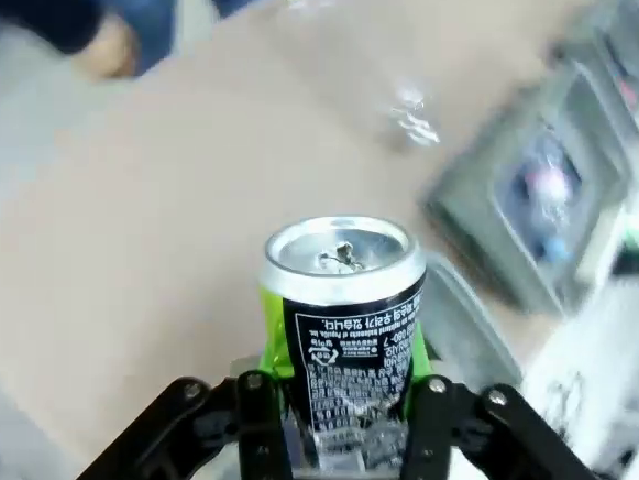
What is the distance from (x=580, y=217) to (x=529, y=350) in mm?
213

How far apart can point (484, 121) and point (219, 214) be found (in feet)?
1.166

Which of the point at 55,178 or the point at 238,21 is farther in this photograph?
the point at 238,21

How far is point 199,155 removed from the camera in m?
0.391

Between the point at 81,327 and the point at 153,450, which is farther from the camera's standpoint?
the point at 81,327

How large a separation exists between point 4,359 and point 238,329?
271mm

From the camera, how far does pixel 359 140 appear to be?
0.435 meters

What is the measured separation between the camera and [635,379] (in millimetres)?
737

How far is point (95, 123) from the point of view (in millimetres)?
363

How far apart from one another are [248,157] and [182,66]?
0.423 ft

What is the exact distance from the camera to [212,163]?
39.4 cm

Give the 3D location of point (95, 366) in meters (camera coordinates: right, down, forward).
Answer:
(-0.230, 0.129, 0.351)

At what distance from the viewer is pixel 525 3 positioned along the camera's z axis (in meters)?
0.527

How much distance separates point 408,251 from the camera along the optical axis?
10.9 cm

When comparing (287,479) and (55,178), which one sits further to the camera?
(55,178)

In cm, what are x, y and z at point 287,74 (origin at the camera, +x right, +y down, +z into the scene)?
(-3.5, -18.4, 41.8)

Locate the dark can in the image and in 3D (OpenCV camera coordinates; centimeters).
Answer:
(344, 291), at (0.6, 1.3, 10.0)

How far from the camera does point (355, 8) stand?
1.454 ft
